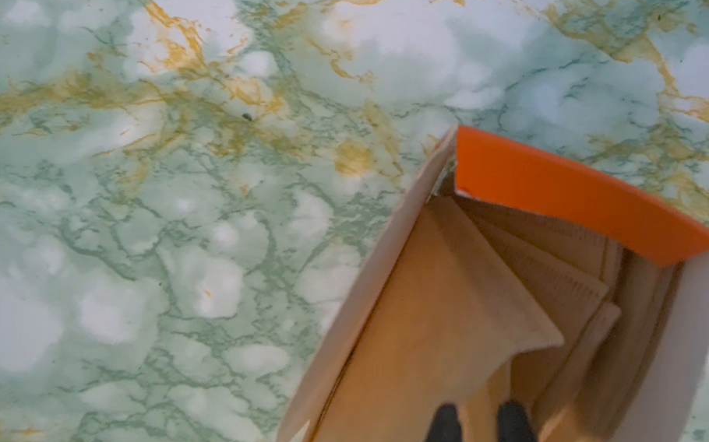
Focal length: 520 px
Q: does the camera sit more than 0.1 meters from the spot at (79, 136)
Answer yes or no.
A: Yes
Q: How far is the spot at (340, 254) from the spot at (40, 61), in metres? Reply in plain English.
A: Close to 0.148 meters.
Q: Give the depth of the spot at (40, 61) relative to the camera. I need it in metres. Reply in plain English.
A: Close to 0.245 meters.
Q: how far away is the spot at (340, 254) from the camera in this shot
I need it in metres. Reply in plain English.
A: Around 0.215 meters.
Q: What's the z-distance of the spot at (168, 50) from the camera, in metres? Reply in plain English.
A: Around 0.232 meters.
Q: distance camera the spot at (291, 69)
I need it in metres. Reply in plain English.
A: Its depth is about 0.220 meters.
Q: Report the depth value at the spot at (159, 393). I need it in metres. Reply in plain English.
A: It's 0.231 meters away.
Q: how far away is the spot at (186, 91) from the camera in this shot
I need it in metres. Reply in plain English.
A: Approximately 0.230 meters.
